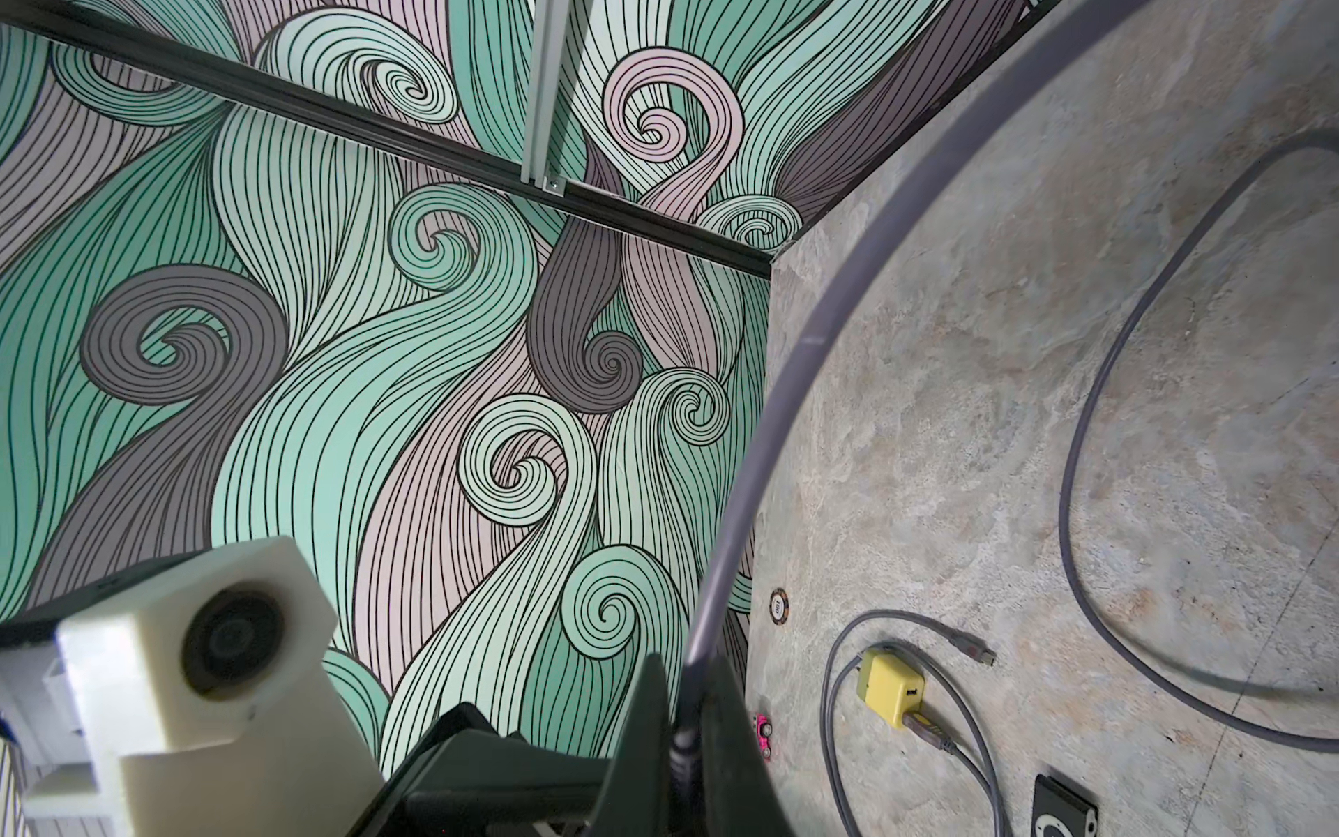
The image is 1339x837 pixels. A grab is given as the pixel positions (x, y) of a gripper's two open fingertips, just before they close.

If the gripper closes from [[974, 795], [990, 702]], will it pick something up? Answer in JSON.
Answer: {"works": false, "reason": "slips"}

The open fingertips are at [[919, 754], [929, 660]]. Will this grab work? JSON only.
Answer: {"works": true}

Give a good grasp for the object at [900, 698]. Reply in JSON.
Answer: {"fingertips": [[916, 748], [930, 665]]}

